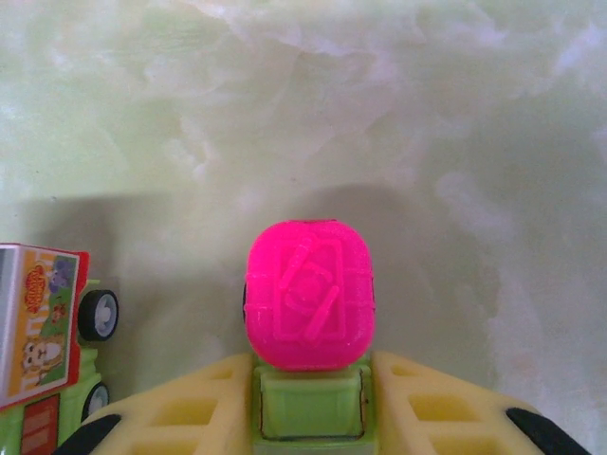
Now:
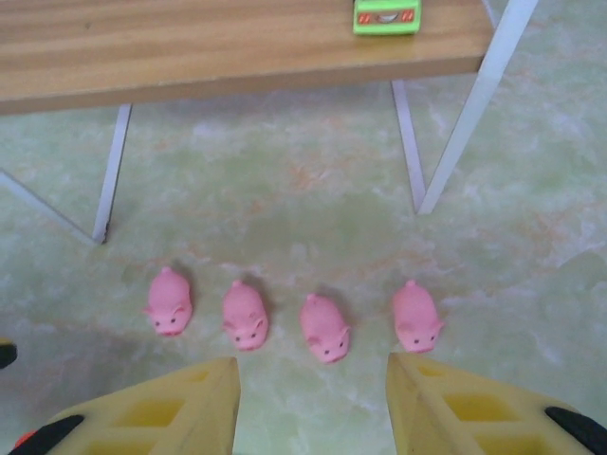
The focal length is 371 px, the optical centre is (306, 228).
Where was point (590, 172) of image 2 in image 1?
out of view
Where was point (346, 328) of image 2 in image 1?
out of view
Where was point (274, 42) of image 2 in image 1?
out of view
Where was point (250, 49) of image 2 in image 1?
out of view
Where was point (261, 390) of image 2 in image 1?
[82, 65]
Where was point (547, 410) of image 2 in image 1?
on the gripper
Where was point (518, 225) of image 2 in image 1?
out of view
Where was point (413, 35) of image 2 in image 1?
out of view
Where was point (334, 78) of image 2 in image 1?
out of view
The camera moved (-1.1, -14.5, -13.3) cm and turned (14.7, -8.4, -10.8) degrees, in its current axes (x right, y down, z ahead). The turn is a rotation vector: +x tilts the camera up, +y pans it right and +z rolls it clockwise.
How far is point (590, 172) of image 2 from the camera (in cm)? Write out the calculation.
Same point in image 1: out of view, so can't triangulate
Depth by eye ≈ 32.0 cm
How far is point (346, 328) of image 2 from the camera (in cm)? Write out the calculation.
Same point in image 1: out of view, so can't triangulate
Depth by eye ≈ 25.4 cm
